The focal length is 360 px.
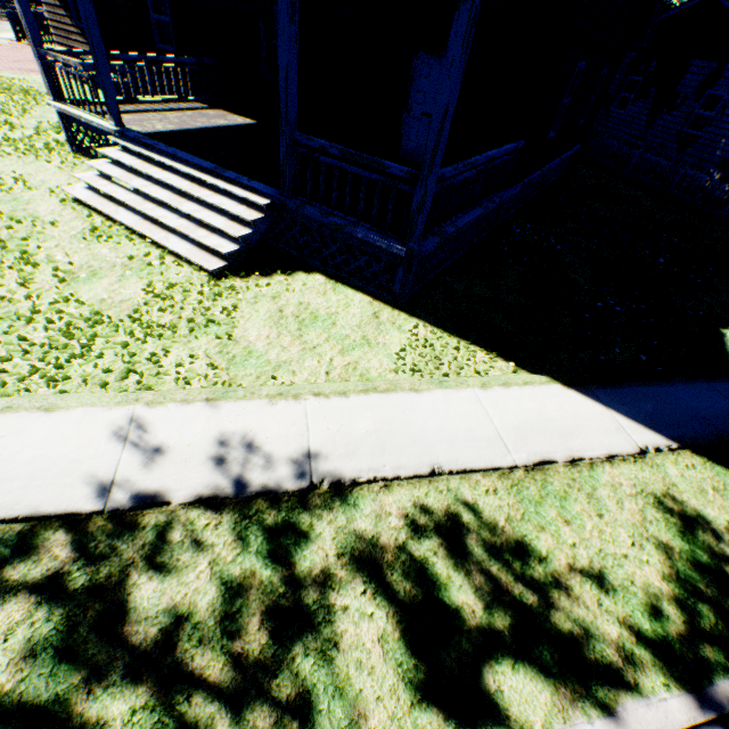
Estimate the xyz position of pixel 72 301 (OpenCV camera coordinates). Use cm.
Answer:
(-415, -90, 518)

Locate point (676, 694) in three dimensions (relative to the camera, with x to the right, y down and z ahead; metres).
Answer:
(2.31, 2.44, 2.70)

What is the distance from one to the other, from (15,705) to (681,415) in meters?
7.22

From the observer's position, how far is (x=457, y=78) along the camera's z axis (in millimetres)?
4121

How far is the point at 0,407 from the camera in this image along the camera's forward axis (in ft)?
12.0

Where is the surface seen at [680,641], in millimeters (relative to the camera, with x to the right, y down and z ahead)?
(2569, 2255, 2963)

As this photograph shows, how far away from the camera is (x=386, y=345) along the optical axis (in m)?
5.42

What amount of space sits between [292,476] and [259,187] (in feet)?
17.4

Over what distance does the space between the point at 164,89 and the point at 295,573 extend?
56.7ft

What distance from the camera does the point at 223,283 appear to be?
19.8 ft

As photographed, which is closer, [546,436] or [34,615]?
[34,615]

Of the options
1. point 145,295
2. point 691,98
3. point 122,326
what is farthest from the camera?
point 691,98

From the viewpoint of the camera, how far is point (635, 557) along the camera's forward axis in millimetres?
3434

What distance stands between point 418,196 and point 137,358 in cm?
425

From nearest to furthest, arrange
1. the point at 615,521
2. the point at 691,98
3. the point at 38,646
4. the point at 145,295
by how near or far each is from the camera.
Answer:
the point at 38,646, the point at 615,521, the point at 145,295, the point at 691,98

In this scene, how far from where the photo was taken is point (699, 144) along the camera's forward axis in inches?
658

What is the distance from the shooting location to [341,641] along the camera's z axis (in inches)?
104

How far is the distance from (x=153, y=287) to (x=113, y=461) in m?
3.23

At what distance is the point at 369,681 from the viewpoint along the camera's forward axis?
251 cm

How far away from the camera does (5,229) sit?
632 cm

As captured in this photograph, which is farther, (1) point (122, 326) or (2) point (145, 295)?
(2) point (145, 295)

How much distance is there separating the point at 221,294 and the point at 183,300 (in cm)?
54

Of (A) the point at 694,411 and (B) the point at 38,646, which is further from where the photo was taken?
(A) the point at 694,411
